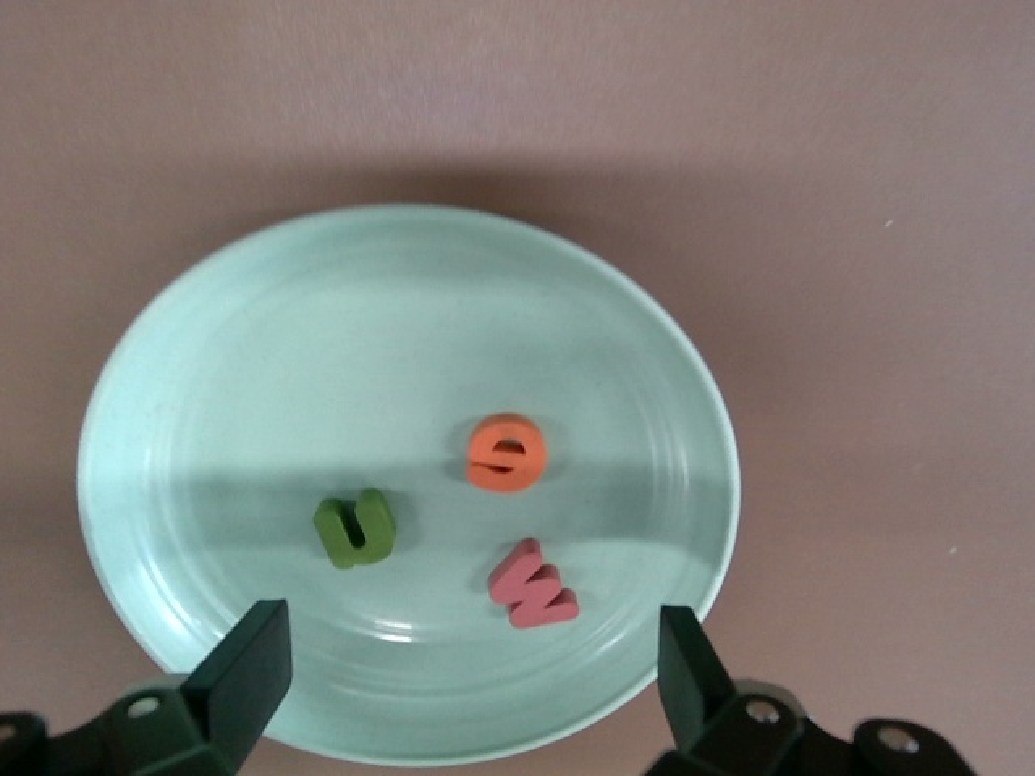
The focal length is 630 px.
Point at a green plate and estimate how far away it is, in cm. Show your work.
Position in the image: (322, 354)
Edges: (76, 485), (739, 485)
Span in pixels = 739 - 76 = 663 px
Physical span ≈ 19.6 cm
Distance = focal length * physical span / span in pixels = 630 * 19.6 / 663 = 18.6 cm
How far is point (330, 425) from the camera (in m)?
0.201
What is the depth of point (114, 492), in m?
0.186
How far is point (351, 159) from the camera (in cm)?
17.8
